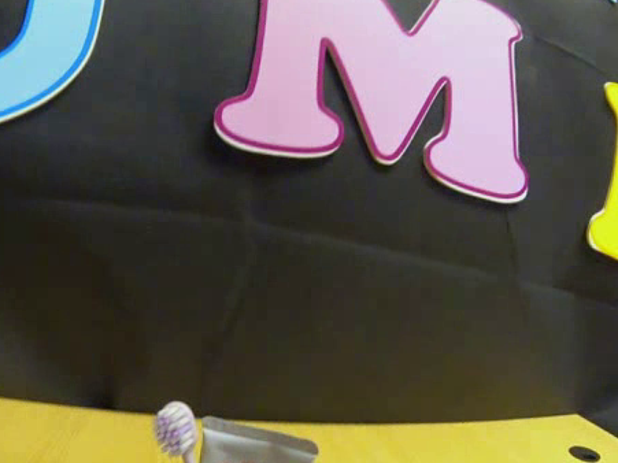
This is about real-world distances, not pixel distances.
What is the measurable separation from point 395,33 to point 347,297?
0.320 m

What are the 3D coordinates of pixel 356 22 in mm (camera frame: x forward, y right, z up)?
(403, 66, 243)

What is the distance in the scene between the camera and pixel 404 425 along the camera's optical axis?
20.20 inches

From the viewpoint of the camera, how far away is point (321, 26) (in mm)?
393

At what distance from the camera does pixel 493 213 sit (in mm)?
473

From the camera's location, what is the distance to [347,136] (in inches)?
16.26

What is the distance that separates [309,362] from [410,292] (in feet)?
0.449

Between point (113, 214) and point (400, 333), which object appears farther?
point (400, 333)

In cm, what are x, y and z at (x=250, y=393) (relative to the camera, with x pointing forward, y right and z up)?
(43.3, -5.8, -19.4)

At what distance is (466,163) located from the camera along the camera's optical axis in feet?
1.484

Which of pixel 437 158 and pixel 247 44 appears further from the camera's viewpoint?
pixel 437 158

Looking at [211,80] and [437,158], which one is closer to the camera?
[211,80]

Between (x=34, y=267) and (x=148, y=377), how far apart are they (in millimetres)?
174

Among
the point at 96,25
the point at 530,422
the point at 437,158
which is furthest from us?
the point at 530,422

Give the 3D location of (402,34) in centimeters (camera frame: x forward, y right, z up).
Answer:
(41.9, 11.3, 23.8)

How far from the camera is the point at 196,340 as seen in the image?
1.331 ft

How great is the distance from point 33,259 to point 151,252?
0.113 metres

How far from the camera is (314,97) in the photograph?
39.8 cm

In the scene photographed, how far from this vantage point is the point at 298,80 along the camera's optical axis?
15.41 inches

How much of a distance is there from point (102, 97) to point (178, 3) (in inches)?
5.14

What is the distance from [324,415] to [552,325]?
0.349m

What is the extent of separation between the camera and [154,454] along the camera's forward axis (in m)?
0.340

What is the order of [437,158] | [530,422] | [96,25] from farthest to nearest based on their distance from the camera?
1. [530,422]
2. [437,158]
3. [96,25]
